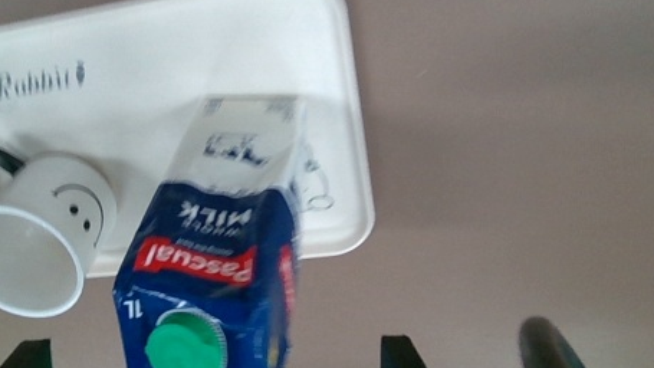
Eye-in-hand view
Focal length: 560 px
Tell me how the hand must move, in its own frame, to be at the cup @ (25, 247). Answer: You'd move 6.3 in to the left, 2.0 in down and 10.1 in forward.
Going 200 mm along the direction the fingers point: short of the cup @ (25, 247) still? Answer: Yes.
